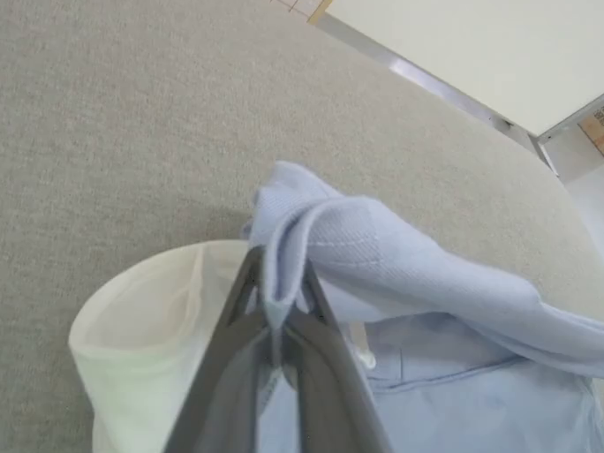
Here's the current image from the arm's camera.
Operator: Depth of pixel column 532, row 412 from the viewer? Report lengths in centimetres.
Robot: 34.1cm, roughly.
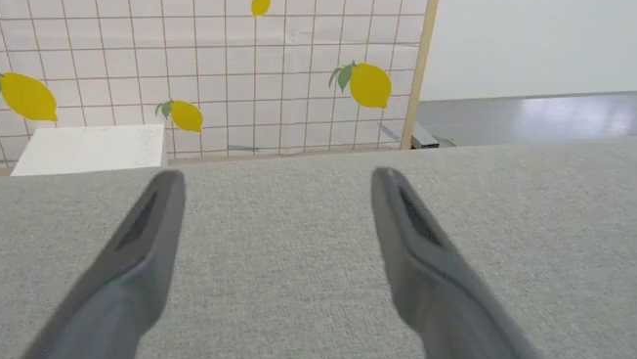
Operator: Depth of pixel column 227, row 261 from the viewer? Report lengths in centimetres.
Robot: 24.6cm, roughly.
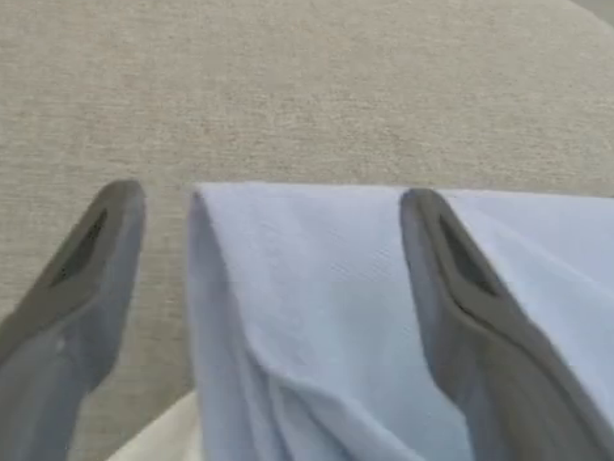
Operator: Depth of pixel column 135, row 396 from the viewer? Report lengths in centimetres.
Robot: 16.3cm, roughly.
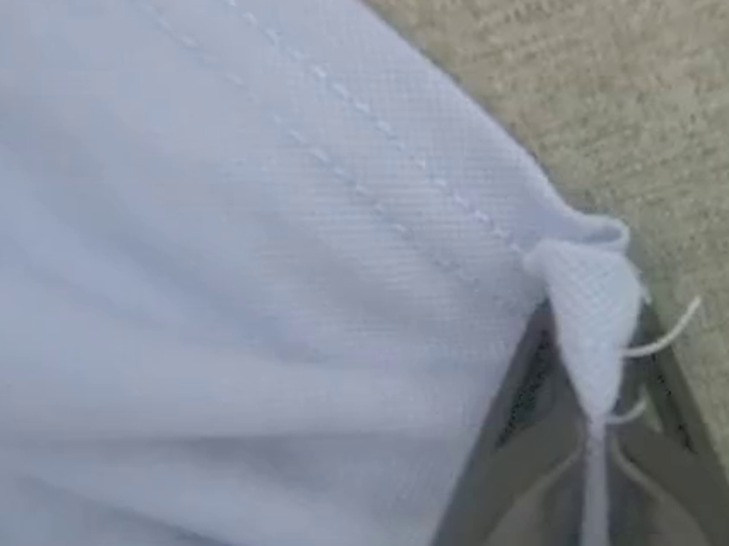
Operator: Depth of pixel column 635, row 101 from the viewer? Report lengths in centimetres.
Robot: 8.7cm, roughly.
